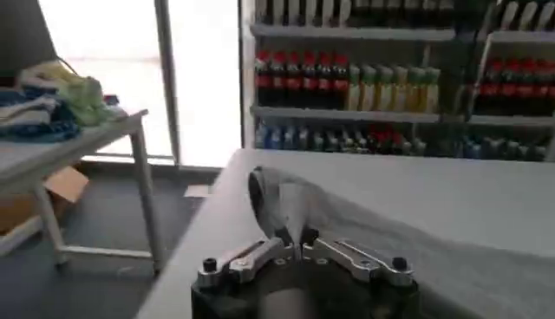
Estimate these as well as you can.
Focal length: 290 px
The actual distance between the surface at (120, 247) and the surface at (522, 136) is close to 7 feet.
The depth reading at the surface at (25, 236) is 4 feet.
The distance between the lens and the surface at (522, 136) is 5 feet.
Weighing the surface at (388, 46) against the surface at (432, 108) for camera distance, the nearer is the surface at (432, 108).
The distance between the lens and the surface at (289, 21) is 4 feet.
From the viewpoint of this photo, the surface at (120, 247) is 5 feet away.
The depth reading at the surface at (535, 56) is 5 feet.
